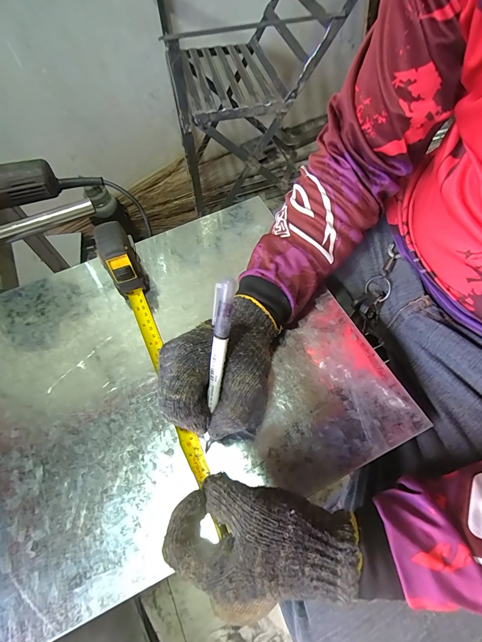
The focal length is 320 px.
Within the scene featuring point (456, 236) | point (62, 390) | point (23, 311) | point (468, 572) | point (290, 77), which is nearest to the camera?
point (468, 572)

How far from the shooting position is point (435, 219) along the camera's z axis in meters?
0.308

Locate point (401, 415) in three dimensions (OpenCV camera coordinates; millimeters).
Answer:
(152, 90, 300)

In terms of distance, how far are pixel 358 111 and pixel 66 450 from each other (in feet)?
1.357

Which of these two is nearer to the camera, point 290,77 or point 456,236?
point 456,236

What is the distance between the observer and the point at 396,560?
0.205m

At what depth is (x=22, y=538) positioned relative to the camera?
0.262 metres

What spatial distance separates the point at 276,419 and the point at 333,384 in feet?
0.227

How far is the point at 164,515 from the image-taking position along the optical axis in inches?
10.50

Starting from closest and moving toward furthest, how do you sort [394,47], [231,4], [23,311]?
[394,47] < [23,311] < [231,4]

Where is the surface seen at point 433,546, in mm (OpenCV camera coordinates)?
(126, 148, 207)

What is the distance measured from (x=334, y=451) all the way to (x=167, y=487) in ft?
0.502

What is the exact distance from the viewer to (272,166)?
130.0 centimetres

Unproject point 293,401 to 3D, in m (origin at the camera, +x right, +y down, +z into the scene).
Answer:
(0.052, 0.080, 0.313)

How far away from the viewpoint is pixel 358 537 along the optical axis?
22.0cm

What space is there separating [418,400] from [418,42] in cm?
30.7

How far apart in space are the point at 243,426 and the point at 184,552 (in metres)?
0.096

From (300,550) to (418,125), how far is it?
34.2 centimetres

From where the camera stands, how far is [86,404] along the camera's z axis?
1.055 feet

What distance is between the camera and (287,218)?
0.331 meters

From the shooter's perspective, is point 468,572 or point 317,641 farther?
point 317,641

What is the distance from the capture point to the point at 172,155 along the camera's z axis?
1374 millimetres

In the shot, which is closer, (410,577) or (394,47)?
(410,577)
